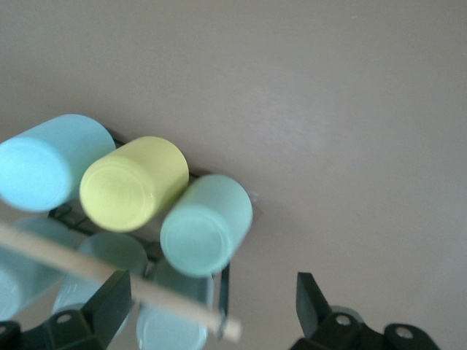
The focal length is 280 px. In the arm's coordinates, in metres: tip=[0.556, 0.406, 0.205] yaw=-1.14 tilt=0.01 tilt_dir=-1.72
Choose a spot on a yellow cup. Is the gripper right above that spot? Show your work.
Yellow cup: pixel (130, 182)
Going straight down, the gripper lands at: (220, 244)
Offset right in the picture ≈ -0.064 m
Offset up in the picture ≈ 0.050 m
Picture right, in the arm's axes = (cos(yaw), sin(yaw)) = (cos(-1.14), sin(-1.14)) = (0.418, -0.909)
Picture up, in the arm's axes = (-sin(yaw), cos(yaw)) = (0.909, 0.418)
Move = offset right · picture right + offset up · picture up = -0.064 · (0.418, -0.909) + 0.050 · (0.909, 0.418) = (0.019, 0.079) m
Goal = tip + move = (0.556, 0.406) + (0.019, 0.079) = (0.575, 0.485) m
Distance to move = √(0.019² + 0.079²) = 0.081 m
Lined up (within 0.02 m)? 0.081 ≥ 0.02, so no
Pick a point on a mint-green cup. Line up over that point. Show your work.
Mint-green cup: pixel (209, 222)
Going straight down, the gripper lands at: (220, 244)
Offset right in the picture ≈ -0.008 m
Offset up in the picture ≈ 0.017 m
Picture right, in the arm's axes = (cos(yaw), sin(yaw)) = (cos(-1.14), sin(-1.14)) = (0.418, -0.909)
Picture up, in the arm's axes = (-sin(yaw), cos(yaw)) = (0.909, 0.418)
Move = offset right · picture right + offset up · picture up = -0.008 · (0.418, -0.909) + 0.017 · (0.909, 0.418) = (0.012, 0.014) m
Goal = tip + move = (0.556, 0.406) + (0.012, 0.014) = (0.568, 0.420) m
Distance to move = √(0.012² + 0.014²) = 0.018 m
Lined up to begin with (within 0.02 m)? 0.018 < 0.02, so yes
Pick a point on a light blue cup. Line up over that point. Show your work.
Light blue cup: pixel (44, 160)
Going straight down, the gripper lands at: (220, 244)
Offset right in the picture ≈ -0.123 m
Offset up in the picture ≈ 0.068 m
Picture right, in the arm's axes = (cos(yaw), sin(yaw)) = (cos(-1.14), sin(-1.14)) = (0.418, -0.909)
Picture up, in the arm's axes = (-sin(yaw), cos(yaw)) = (0.909, 0.418)
Move = offset right · picture right + offset up · picture up = -0.123 · (0.418, -0.909) + 0.068 · (0.909, 0.418) = (0.010, 0.140) m
Goal = tip + move = (0.556, 0.406) + (0.010, 0.140) = (0.566, 0.546) m
Distance to move = √(0.010² + 0.140²) = 0.140 m
Lined up to begin with (within 0.02 m)? 0.140 ≥ 0.02, so no
